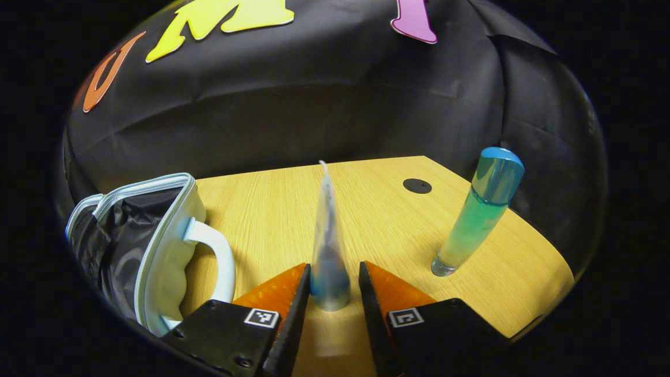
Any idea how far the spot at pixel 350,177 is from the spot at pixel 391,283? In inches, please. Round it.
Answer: 9
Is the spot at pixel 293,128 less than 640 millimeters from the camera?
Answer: Yes
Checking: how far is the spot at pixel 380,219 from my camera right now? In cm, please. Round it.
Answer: 22
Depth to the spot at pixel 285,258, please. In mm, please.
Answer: 171
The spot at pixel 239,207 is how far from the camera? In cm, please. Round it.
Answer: 25
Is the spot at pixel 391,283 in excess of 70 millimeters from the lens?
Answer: Yes
